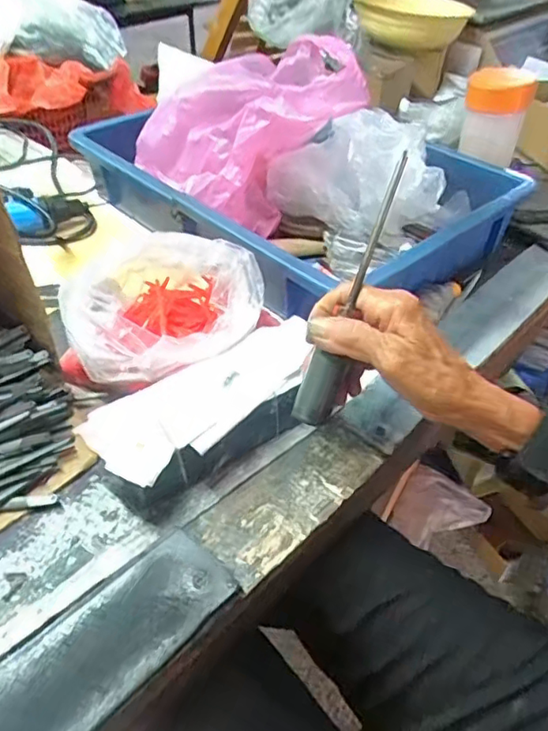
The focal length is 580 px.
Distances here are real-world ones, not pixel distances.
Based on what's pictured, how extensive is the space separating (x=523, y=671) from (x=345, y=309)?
0.839 feet

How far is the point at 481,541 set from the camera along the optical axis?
1028 mm

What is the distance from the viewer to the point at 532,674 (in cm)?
36.6

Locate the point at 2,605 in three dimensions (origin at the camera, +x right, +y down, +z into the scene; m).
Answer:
(-0.155, 0.137, 0.332)

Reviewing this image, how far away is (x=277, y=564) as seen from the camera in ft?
1.160

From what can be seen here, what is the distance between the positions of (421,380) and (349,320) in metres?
0.055

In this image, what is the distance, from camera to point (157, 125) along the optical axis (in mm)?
600

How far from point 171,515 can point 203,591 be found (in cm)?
6.4

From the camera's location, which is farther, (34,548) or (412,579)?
(412,579)

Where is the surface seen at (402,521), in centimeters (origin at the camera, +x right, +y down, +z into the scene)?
(17.9, 21.7, 81.0)

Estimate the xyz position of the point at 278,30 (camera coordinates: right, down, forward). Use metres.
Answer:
(0.006, -0.485, 0.842)

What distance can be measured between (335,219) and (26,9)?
73.3 cm

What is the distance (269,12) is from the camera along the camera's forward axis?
83.4 cm

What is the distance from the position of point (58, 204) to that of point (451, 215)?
16.43 inches

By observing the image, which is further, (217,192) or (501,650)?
(217,192)

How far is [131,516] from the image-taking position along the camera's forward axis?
1.228 ft

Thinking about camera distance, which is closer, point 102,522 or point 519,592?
point 102,522

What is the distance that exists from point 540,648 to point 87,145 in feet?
2.047

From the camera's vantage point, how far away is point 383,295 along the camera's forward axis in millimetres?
354

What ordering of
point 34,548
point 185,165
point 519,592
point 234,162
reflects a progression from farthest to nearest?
1. point 519,592
2. point 185,165
3. point 234,162
4. point 34,548

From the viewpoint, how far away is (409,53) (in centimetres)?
92.7

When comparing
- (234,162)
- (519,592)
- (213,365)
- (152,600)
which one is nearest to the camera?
(152,600)

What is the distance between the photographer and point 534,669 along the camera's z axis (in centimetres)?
37.0
